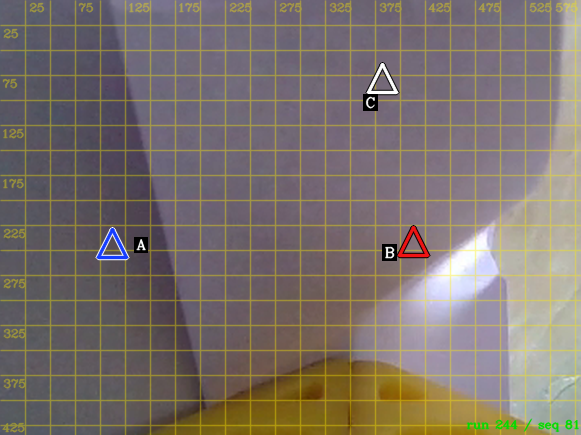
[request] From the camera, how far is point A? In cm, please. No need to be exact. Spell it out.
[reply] Six centimetres.
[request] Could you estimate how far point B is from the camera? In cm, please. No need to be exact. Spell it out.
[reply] Nine centimetres.
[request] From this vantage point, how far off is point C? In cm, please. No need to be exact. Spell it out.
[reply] Seven centimetres.
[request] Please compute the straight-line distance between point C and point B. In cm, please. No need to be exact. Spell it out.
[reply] Three centimetres.
